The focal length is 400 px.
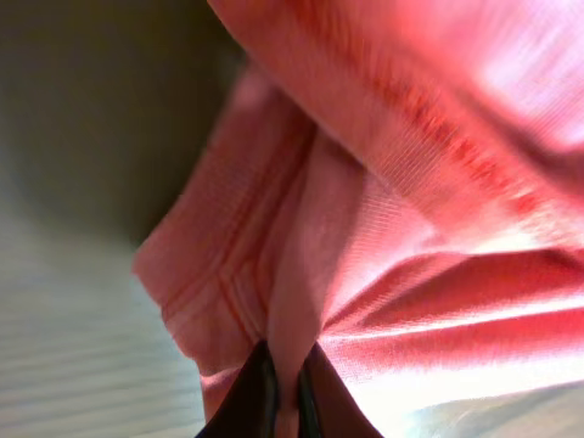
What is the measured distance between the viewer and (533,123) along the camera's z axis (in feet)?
0.328

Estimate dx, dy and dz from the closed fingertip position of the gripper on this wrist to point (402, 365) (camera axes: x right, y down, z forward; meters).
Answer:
(0.037, 0.012, 0.029)

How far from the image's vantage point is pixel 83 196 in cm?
9.5

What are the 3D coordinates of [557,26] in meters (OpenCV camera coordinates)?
(0.061, -0.044, 0.091)

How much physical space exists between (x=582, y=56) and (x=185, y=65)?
0.308 ft

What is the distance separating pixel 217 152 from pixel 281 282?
0.035 metres

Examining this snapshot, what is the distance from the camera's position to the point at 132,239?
10.1 cm

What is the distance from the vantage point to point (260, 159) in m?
0.092

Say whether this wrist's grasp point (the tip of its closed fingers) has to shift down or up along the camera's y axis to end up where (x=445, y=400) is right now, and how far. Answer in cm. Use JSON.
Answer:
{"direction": "down", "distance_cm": 3.4}

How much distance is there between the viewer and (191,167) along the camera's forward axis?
0.317 ft

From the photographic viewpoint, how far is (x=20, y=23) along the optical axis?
7.8cm

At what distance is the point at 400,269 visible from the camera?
0.352 feet

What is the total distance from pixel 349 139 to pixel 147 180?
4.9 cm

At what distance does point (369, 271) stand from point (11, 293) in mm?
93

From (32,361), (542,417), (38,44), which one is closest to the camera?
(38,44)

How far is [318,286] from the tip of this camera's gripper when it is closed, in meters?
0.019

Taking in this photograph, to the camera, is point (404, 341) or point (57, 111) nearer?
point (57, 111)

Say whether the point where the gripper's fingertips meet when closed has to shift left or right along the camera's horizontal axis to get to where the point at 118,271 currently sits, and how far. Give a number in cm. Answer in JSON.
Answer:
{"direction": "left", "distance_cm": 4.4}

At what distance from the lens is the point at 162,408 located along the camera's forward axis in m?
0.127

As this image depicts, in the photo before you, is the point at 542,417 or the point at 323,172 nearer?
the point at 323,172

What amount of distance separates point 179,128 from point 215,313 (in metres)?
0.046

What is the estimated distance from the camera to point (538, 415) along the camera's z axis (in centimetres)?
17.1

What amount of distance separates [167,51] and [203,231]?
42 millimetres

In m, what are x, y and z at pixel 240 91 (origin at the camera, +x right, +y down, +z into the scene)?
(-0.012, -0.029, 0.089)

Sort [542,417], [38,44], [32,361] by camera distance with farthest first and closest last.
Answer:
1. [542,417]
2. [32,361]
3. [38,44]

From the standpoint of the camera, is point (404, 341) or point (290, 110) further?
point (404, 341)

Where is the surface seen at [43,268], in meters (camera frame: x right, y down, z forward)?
(-0.064, 0.013, 0.100)
